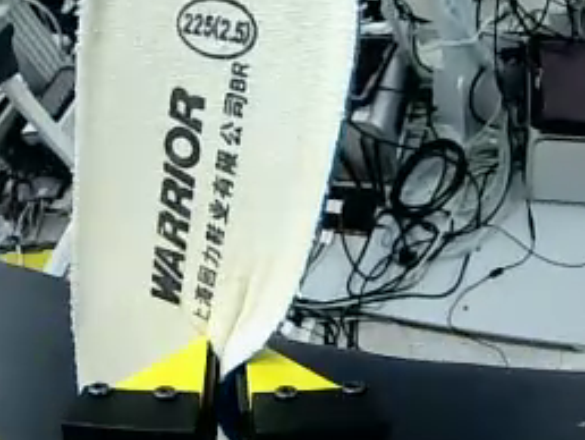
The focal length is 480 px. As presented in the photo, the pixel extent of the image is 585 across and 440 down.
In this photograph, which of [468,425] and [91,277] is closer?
[91,277]

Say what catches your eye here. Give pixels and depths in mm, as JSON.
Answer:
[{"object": "insole", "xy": [214, 114], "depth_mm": 102}]

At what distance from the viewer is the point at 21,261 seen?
1.57m

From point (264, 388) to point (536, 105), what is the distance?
956 millimetres

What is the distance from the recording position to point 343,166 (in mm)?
1185

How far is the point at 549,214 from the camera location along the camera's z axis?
0.99 meters

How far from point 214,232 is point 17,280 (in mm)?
433

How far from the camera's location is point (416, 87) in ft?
3.97

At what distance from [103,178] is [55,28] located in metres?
2.05

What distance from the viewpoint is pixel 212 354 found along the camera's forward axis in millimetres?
117

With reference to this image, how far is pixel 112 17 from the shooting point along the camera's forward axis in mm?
98

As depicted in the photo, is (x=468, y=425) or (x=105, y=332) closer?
(x=105, y=332)

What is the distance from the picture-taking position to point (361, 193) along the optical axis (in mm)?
1191

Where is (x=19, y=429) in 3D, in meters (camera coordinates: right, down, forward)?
(-0.225, 0.188, 0.335)

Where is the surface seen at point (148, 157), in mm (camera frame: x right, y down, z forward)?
(-34, -15, 109)

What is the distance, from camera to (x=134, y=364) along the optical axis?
130 millimetres

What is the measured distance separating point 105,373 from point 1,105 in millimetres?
2164

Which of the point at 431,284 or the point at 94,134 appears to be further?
the point at 431,284
